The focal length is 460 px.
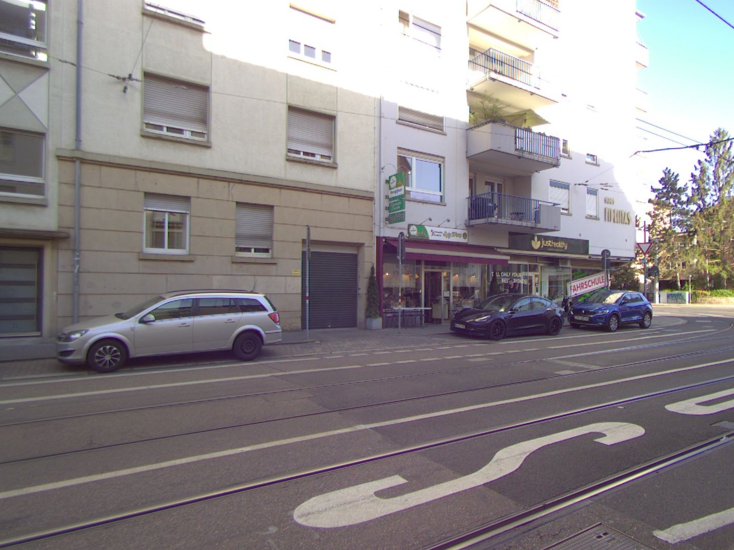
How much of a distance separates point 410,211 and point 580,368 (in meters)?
10.5

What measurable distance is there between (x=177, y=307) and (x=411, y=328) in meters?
7.43

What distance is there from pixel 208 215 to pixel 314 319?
188 inches

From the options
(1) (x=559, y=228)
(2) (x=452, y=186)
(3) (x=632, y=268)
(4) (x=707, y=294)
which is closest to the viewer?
(2) (x=452, y=186)

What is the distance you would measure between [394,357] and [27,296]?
958 cm

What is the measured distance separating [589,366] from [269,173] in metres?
10.8

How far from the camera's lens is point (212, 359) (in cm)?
1008

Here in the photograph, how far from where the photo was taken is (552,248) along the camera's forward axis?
2206cm

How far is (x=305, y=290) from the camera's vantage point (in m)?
13.4

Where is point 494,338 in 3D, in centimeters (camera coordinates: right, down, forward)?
(388, 188, 1370)

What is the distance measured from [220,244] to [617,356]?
11011 millimetres

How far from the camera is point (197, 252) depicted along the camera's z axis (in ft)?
44.8

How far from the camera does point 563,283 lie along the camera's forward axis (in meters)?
24.6

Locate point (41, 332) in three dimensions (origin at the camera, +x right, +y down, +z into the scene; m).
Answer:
(-8.06, 1.38, 11.80)

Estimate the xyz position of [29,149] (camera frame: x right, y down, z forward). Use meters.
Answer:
(-10.35, -3.71, 14.71)

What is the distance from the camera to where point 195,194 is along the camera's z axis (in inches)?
537

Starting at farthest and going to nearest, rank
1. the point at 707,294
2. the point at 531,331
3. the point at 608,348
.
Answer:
the point at 707,294 → the point at 531,331 → the point at 608,348

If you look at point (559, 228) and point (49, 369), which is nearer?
point (49, 369)

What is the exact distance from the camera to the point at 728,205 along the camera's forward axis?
168ft

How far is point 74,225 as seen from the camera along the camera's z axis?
12111 millimetres

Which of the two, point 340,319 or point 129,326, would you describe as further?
point 340,319

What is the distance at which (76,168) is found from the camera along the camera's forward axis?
1221cm

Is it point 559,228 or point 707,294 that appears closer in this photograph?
point 559,228
